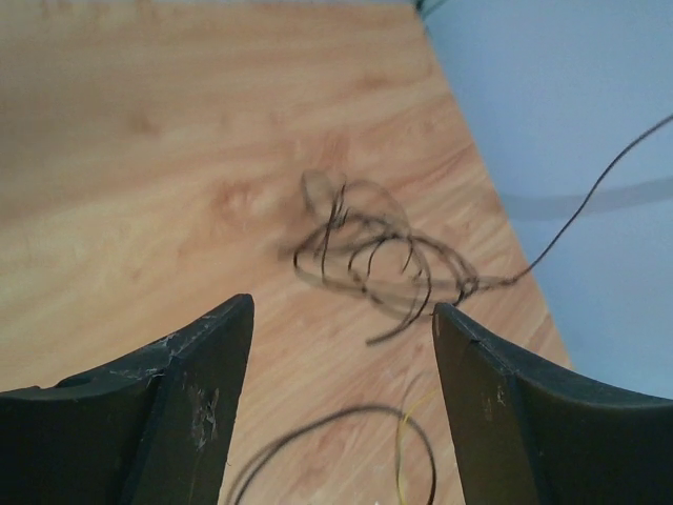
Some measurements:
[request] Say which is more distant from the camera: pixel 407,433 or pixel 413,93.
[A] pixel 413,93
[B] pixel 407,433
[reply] [A]
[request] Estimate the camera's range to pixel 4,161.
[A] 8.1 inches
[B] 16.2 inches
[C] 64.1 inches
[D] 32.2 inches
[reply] [A]
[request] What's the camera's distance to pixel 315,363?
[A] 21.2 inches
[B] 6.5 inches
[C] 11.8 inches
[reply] [C]
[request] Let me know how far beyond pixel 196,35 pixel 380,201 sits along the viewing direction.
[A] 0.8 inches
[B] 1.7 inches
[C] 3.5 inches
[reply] [C]
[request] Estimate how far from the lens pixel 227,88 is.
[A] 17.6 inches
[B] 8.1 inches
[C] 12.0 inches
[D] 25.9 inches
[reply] [C]
